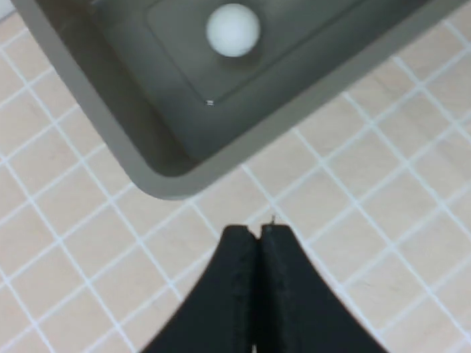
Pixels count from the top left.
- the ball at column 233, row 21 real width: 0.040 metres.
